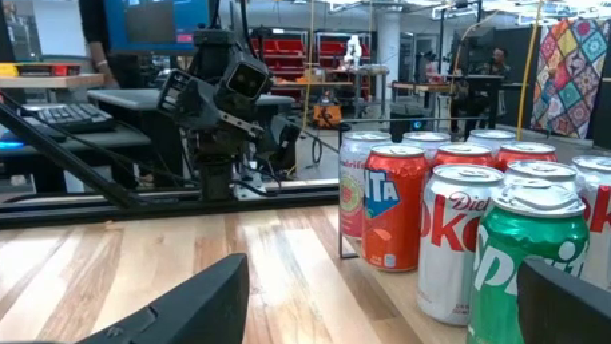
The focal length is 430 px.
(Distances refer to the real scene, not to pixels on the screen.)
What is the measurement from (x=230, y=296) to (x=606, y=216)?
0.351m

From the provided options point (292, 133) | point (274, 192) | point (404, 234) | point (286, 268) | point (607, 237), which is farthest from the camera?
point (274, 192)

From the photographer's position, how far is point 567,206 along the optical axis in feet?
0.817

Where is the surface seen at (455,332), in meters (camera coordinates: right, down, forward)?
(0.123, 0.131, 0.332)

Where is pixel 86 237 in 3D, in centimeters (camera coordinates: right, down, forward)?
(-33.3, 10.2, 68.4)

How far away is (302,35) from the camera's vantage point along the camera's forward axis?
5013 mm

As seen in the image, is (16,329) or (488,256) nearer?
(488,256)

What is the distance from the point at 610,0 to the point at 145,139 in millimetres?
5340

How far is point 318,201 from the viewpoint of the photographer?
2.656ft

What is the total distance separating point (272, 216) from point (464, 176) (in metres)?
0.429

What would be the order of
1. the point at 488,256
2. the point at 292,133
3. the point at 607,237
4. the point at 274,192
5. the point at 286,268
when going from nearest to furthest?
the point at 488,256
the point at 607,237
the point at 286,268
the point at 292,133
the point at 274,192

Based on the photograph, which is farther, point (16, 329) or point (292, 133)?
point (292, 133)

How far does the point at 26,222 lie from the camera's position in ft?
2.426

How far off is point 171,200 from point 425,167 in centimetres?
55.1

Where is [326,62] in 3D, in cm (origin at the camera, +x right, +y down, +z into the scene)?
(26.7, -127.9, 513.5)

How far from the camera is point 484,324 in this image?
277mm

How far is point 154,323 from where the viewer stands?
2.77 inches

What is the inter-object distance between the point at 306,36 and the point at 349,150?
15.698ft

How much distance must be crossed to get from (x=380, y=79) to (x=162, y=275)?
4.725 metres

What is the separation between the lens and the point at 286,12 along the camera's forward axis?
503.6 centimetres

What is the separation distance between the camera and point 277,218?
709 mm

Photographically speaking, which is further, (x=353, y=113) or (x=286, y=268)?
(x=353, y=113)

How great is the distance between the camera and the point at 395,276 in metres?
0.424
